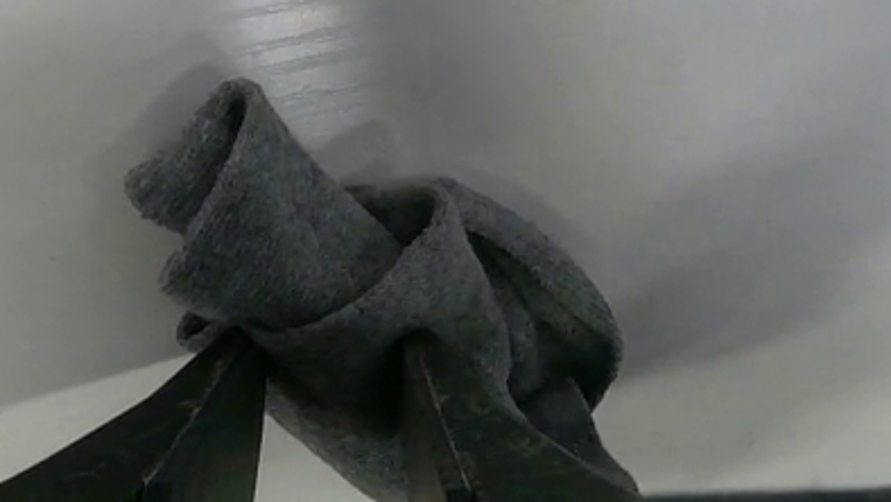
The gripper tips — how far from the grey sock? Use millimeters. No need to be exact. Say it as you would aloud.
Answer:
Twenty-one millimetres.
